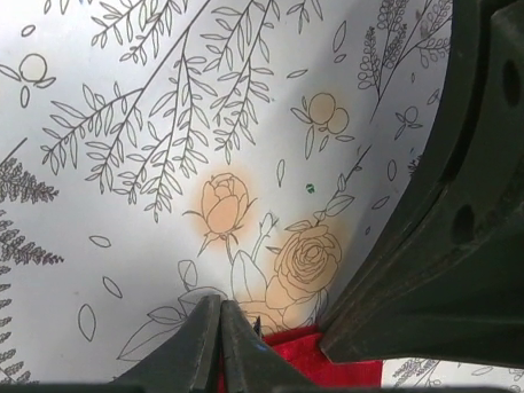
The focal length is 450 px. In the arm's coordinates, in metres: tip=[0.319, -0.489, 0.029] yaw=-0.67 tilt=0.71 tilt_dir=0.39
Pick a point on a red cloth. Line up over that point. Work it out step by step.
Red cloth: pixel (297, 346)
Going straight down, the gripper lands at: (215, 304)
Gap right in the image ≈ 0.029 m
Gap up in the image ≈ -0.017 m
Image right, in the arm's axes = (cos(yaw), sin(yaw)) = (cos(-0.67), sin(-0.67)) = (0.784, -0.621)
Image up, in the arm's axes = (-sin(yaw), cos(yaw)) = (0.621, 0.784)
Move = gap right × image right + gap up × image up = 0.029 × (0.784, -0.621) + (-0.017) × (0.621, 0.784) = (0.012, -0.031) m
New position = tip + move = (0.319, -0.489) + (0.012, -0.031) = (0.331, -0.520) m
Length of the move = √(0.012² + (-0.031)²) = 0.033 m
Lined up before the move (within 0.02 m)? 0.033 ≥ 0.02, so no
